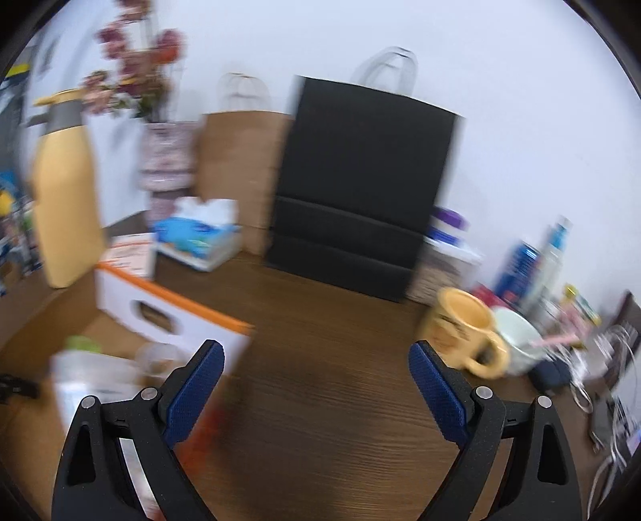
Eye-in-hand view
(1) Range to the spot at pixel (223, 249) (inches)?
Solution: Estimated at 15.5 inches.
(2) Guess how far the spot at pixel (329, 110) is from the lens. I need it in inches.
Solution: Somewhere near 11.7 inches.
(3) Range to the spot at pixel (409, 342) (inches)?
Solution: The spot at pixel (409, 342) sits about 12.7 inches away.
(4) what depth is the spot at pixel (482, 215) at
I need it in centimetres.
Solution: That's 40.6 centimetres.
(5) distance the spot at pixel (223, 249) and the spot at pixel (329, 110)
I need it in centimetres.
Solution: Roughly 27.9 centimetres.
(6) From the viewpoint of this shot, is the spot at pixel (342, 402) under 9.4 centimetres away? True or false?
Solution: false
